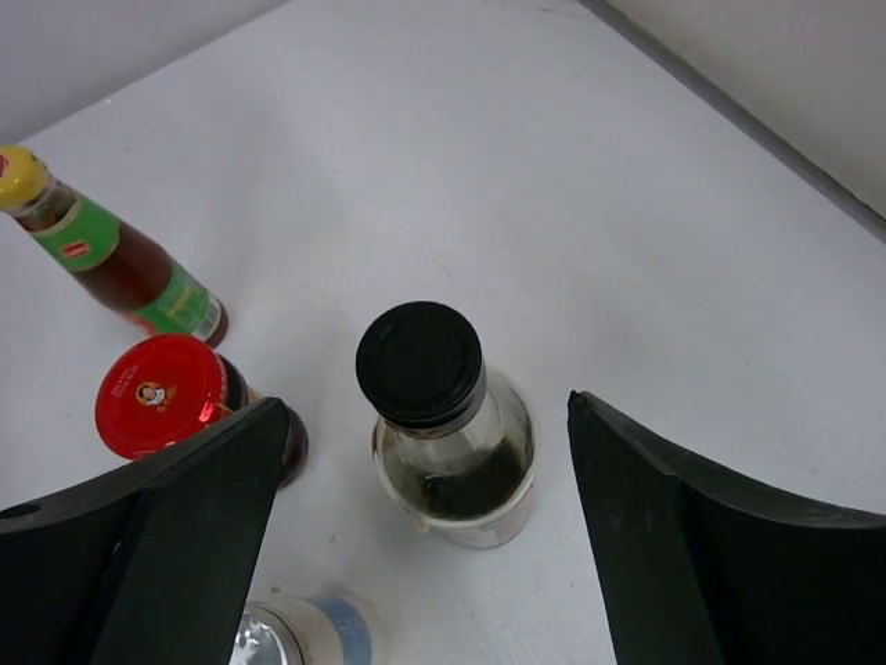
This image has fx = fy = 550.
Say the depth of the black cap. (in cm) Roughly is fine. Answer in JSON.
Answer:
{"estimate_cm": 13}
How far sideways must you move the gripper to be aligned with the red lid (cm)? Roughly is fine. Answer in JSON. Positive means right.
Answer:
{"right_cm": -13}
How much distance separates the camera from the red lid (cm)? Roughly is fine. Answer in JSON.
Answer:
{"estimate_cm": 26}
